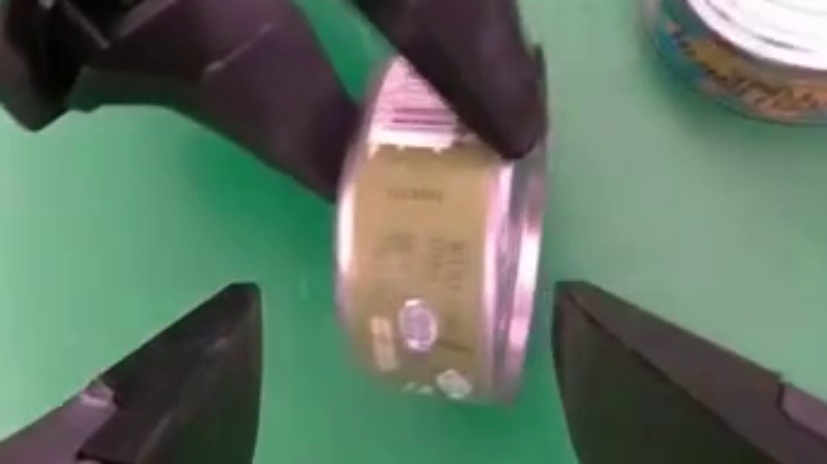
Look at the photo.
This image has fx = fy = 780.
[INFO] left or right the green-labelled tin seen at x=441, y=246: right
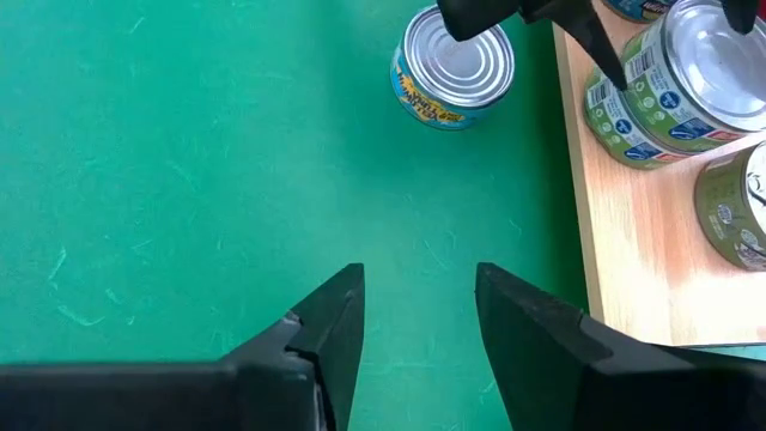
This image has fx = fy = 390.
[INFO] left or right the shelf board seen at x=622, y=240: right
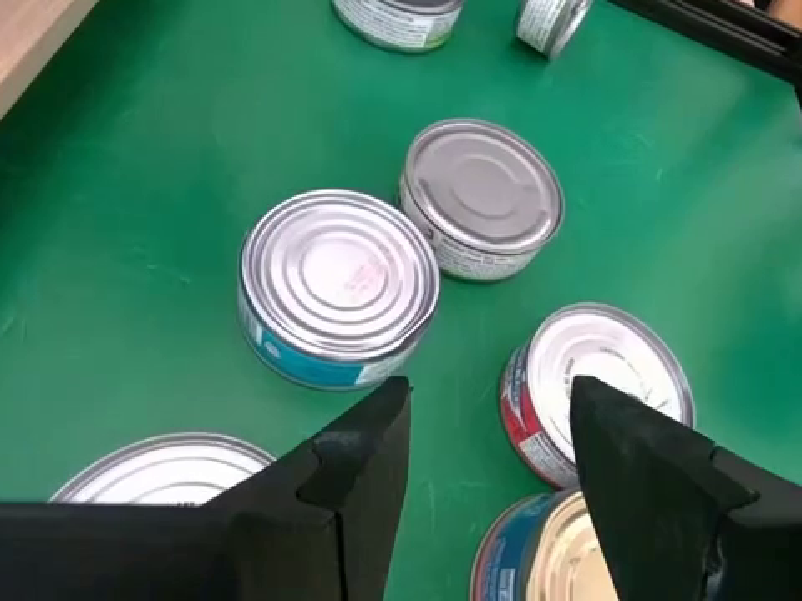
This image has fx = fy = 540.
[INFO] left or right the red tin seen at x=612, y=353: right
